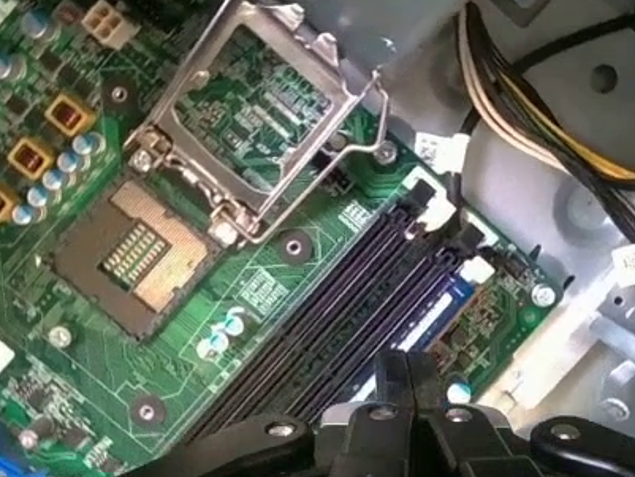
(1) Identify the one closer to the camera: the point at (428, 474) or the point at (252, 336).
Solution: The point at (428, 474)
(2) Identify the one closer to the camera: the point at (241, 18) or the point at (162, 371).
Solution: The point at (241, 18)
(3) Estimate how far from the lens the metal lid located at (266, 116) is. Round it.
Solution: 20cm
